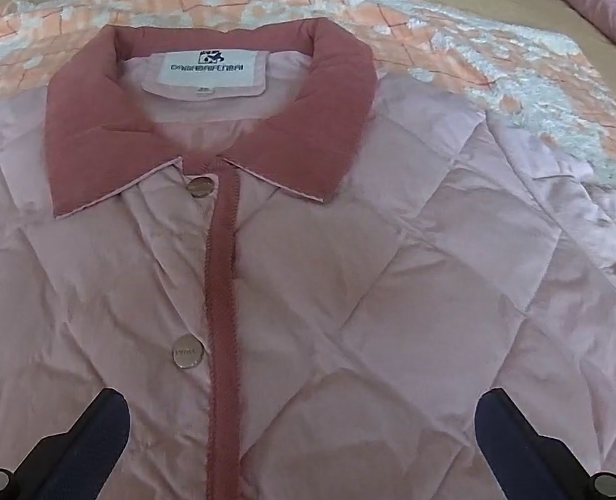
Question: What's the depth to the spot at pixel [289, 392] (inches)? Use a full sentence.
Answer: The spot at pixel [289, 392] has a depth from the camera of 6.3 inches.

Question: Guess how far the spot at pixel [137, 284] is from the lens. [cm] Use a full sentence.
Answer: From where the picture was taken, the spot at pixel [137, 284] is about 18.3 centimetres away.

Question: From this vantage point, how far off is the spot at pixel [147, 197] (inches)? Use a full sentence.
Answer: The spot at pixel [147, 197] is at a depth of 8.3 inches.

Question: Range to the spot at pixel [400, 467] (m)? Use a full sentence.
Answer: The spot at pixel [400, 467] sits 0.144 metres from the camera.

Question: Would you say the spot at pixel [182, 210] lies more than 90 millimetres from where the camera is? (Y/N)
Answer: Y

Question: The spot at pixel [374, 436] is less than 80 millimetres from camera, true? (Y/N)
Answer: N

